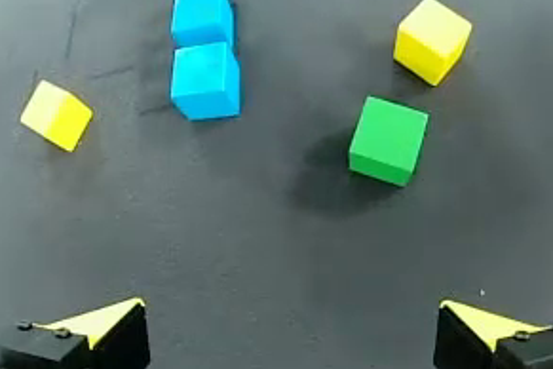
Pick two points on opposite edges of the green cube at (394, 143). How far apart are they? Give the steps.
Actual size ~ 2.9 cm
Edges: (356, 132), (418, 151)
Size in pixels = sqrt((418 - 356)**2 + (151 - 132)**2) = 65 px
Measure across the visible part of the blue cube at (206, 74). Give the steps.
Actual size ~ 4.0 cm
Edges: (206, 44), (206, 118)
Size in pixels = 118 - 44 = 74 px
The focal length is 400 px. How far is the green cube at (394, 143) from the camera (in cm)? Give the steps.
Distance from the camera = focal length * actual size / size in pixels = 400 * 2.9 / 65 = 17.8 cm
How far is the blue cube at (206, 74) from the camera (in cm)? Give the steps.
Distance from the camera = focal length * actual size / size in pixels = 400 * 4.0 / 74 = 21.6 cm
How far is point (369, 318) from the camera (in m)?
0.178
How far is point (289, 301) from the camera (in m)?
0.186
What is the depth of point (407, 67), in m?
0.216
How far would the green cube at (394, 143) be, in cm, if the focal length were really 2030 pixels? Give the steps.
Distance from the camera = focal length * actual size / size in pixels = 2030 * 2.9 / 65 = 90.6 cm
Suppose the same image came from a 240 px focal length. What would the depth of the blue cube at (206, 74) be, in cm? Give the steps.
Distance from the camera = focal length * actual size / size in pixels = 240 * 4.0 / 74 = 13.0 cm
